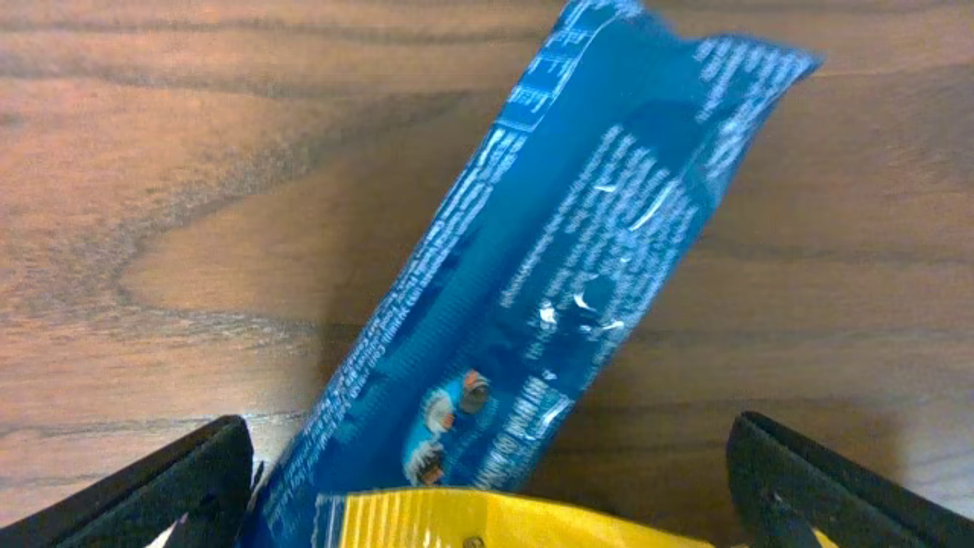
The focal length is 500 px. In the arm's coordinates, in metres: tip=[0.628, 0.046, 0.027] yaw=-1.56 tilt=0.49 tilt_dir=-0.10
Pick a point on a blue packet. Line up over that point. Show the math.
Blue packet: at (583, 198)
Spot straight below the gripper: (481, 453)
Error right in the image: about 0.017 m
Error up in the image: about 0.048 m
Image right, in the arm's axes = (cos(yaw), sin(yaw)) = (cos(-1.56), sin(-1.56)) = (0.011, -1.000)
Image up, in the arm's axes = (-sin(yaw), cos(yaw)) = (1.000, 0.011)
Move = error right * image right + error up * image up = 0.017 * (0.011, -1.000) + 0.048 * (1.000, 0.011) = (0.048, -0.016) m
Goal = tip + move = (0.628, 0.046) + (0.048, -0.016) = (0.676, 0.030) m
Length of the move = sqrt(0.048^2 + (-0.016)^2) = 0.051 m
Already lined up (within 0.02 m)? 0.051 >= 0.02, so no
